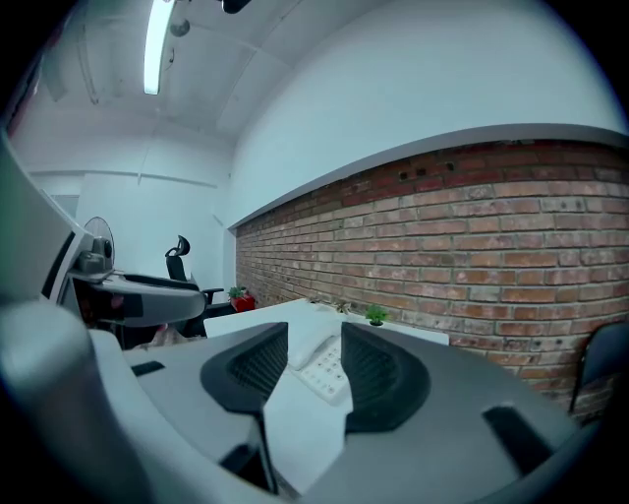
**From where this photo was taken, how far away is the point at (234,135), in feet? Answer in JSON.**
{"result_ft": 7.0}

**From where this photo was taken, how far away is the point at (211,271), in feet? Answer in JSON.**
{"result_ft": 6.6}

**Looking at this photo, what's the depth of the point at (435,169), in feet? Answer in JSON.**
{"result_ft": 1.4}

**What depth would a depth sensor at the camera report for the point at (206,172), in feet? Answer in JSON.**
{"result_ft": 6.4}

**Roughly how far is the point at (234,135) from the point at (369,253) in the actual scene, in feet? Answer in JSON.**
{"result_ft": 10.1}

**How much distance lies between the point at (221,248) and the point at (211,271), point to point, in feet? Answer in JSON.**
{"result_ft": 1.3}

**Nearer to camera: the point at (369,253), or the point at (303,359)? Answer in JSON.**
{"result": "point at (303,359)"}

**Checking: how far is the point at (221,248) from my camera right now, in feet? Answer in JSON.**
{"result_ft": 7.0}

